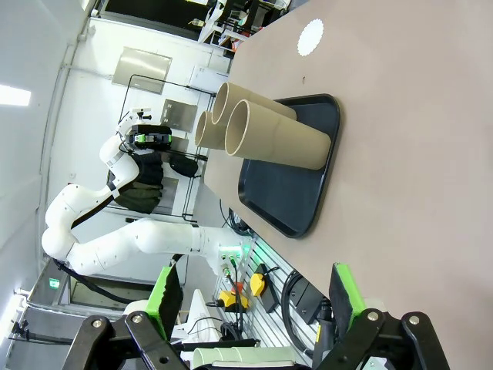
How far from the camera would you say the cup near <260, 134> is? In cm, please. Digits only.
37.7
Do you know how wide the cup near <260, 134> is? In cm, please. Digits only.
7.1
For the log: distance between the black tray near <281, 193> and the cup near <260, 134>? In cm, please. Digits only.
20.7
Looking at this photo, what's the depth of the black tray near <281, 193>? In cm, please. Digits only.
56.1
